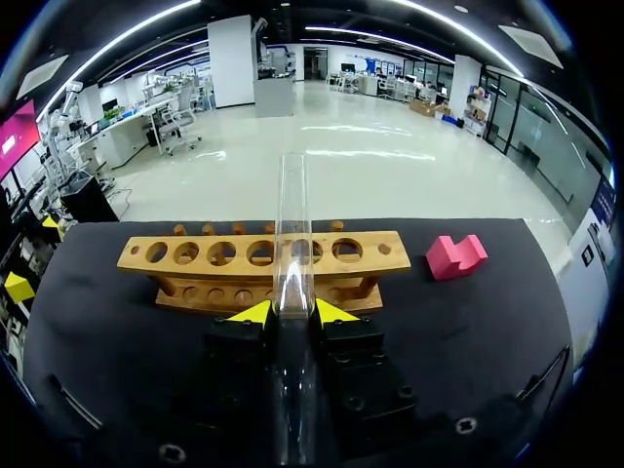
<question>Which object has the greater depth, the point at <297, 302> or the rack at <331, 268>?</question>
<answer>The rack at <331, 268></answer>
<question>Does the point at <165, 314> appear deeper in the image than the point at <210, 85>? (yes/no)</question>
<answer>No</answer>
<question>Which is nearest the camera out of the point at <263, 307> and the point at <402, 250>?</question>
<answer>The point at <263, 307></answer>
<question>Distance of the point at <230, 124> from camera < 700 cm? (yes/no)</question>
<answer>Yes</answer>
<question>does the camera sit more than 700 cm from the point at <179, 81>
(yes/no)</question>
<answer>No</answer>
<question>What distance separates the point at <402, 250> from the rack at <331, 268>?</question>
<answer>5.7 cm</answer>
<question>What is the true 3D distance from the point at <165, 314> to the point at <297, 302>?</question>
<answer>17.3 cm</answer>
